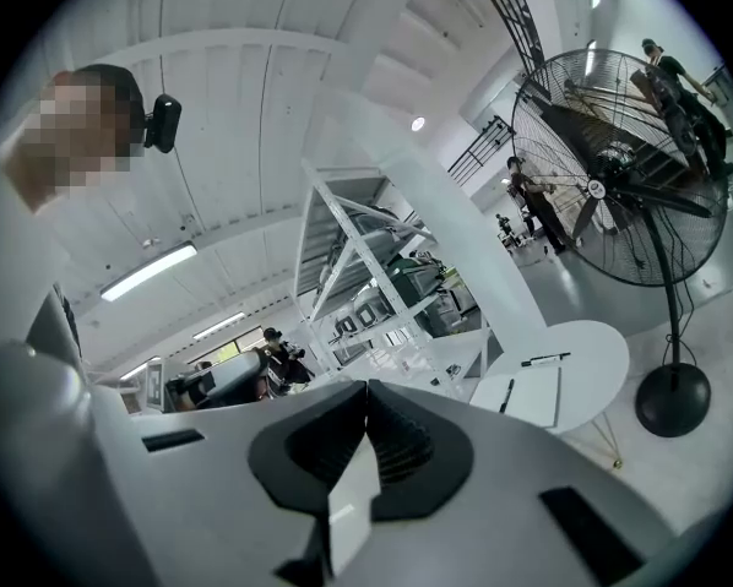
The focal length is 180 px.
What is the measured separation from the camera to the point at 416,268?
946mm

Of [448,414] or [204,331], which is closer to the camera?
[448,414]

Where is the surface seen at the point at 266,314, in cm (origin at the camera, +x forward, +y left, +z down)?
(453.0, 262.7, 55.3)

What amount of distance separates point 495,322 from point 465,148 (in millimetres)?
6141

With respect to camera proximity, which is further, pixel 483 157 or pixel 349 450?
pixel 483 157

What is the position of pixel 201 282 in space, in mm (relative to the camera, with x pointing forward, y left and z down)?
(2434, 2676, -170)

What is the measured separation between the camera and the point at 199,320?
9.643ft

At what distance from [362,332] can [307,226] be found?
831mm

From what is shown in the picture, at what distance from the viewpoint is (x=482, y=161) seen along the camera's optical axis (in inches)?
164.50

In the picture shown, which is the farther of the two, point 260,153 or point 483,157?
point 483,157

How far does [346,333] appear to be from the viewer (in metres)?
1.615

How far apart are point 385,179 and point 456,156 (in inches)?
219.43

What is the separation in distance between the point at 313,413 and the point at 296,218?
271.9 centimetres

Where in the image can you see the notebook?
(536, 397)

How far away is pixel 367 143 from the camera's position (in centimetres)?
102.2

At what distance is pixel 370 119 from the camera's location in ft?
2.987

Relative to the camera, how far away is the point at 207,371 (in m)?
0.164

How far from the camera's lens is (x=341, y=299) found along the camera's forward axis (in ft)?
6.224
